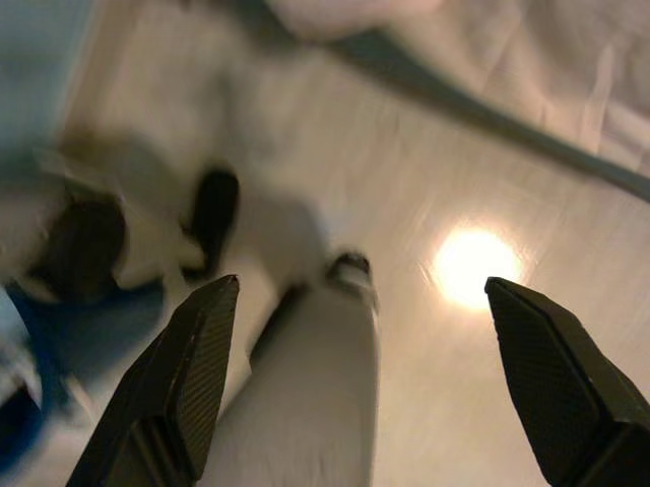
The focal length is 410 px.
lens-to-pixel 175,468 distance	74 millimetres
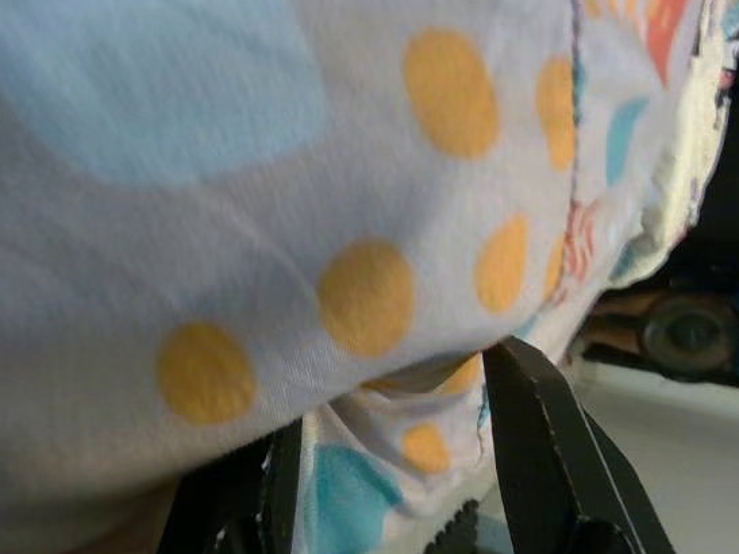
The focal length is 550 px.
lens-to-pixel 276,362 distance	63 millimetres
